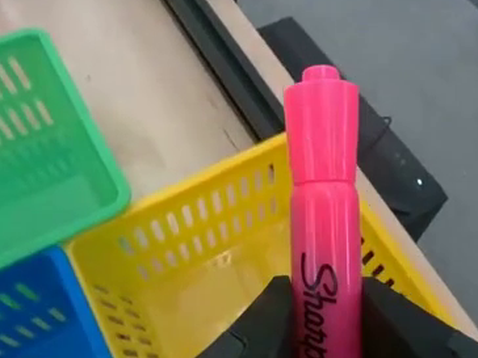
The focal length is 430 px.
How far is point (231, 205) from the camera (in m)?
0.196
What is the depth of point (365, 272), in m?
0.184
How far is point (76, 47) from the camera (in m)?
0.270
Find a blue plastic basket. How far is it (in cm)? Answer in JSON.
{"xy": [8, 332], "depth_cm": 17.6}
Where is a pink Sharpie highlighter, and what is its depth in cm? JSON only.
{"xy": [323, 99], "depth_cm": 9.7}
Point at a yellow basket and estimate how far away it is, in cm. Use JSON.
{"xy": [180, 261], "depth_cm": 20.3}
